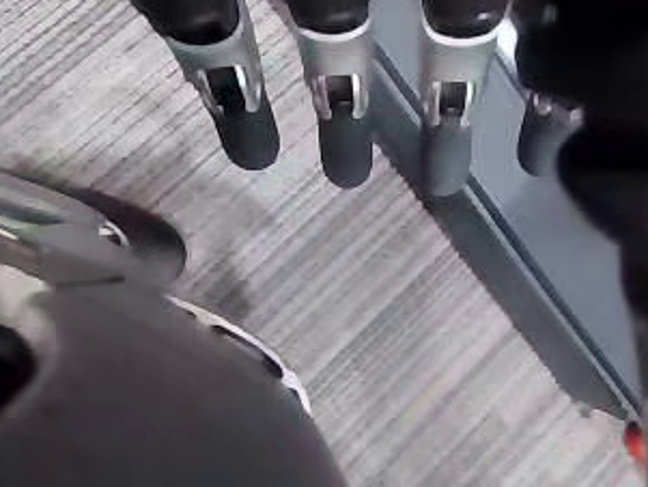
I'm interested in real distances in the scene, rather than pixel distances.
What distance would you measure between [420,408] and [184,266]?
10.16 inches

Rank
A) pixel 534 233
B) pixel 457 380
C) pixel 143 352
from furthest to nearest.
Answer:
1. pixel 457 380
2. pixel 534 233
3. pixel 143 352

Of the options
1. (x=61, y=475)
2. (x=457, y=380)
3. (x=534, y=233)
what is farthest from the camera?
(x=457, y=380)

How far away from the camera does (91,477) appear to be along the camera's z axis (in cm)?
11.3

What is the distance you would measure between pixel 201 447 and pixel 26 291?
81 millimetres

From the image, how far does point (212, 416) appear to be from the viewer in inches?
5.51

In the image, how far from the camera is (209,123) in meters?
0.58

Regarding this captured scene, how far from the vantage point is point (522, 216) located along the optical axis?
53.2 cm

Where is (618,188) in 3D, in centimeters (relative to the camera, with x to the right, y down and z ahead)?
(3.0, -0.6, 6.5)

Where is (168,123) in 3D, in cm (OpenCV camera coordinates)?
(-12.2, -9.4, 57.5)

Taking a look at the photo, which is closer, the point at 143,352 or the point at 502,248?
the point at 143,352

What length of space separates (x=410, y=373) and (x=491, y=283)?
11.9 centimetres

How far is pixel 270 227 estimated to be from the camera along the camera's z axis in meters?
0.59

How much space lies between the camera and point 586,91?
0.209ft

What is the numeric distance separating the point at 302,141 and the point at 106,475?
501mm

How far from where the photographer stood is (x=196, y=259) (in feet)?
1.90

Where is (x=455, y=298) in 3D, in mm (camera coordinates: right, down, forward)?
(130, 53, 631)

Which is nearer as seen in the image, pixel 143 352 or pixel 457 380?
pixel 143 352

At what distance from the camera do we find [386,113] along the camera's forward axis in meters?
0.56

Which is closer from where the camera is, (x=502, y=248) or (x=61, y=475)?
(x=61, y=475)

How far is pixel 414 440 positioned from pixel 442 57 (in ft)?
1.77

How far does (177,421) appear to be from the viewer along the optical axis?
0.13 metres
